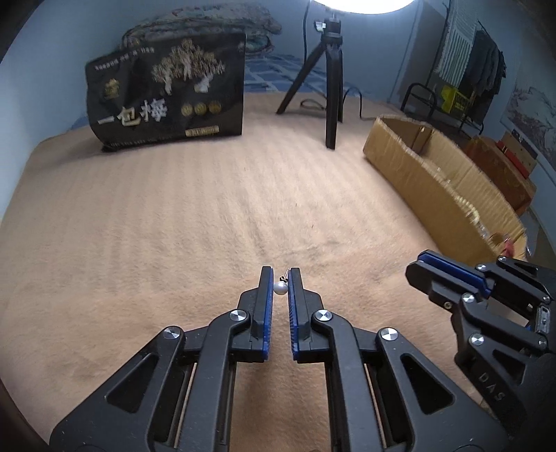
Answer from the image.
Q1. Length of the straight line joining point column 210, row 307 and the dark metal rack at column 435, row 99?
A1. ~1971 mm.

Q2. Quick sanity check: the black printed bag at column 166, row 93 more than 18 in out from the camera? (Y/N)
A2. N.

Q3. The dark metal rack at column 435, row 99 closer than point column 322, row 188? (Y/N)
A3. N.

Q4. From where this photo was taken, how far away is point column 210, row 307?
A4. ~134 mm.

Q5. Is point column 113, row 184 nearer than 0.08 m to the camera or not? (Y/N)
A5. N.

